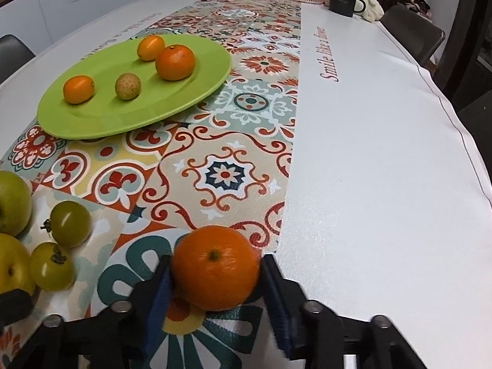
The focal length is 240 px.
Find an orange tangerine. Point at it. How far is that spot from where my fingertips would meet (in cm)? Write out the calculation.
Where the fingertips would meet: pixel (219, 262), depth ~ 12.9 cm
Orange tangerine: pixel (216, 273), depth ~ 9.6 cm
Forward = object depth - fingertip depth = 9.6 - 12.9 = -3.3 cm
Right of the fingertips ~ -0.1 cm
Down from the fingertips ~ -0.4 cm
Distance = sqrt(forward**2 + right**2 + down**2) = sqrt((-3.3)**2 + (-0.1)**2 + (-0.4)**2) = 3.3 cm
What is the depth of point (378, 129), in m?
0.193
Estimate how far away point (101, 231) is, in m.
0.140
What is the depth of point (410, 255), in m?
0.123
